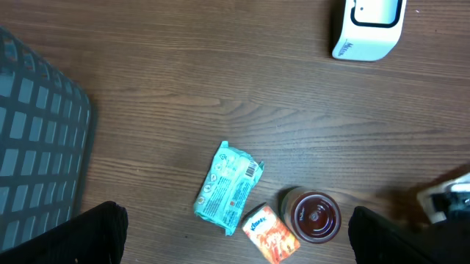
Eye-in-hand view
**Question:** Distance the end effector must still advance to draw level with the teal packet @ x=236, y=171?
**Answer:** approx. 0.231 meters

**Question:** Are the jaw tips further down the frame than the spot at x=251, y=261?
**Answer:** no

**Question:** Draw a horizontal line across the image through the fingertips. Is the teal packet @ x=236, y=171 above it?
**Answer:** yes

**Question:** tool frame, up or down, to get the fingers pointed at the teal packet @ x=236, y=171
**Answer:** down

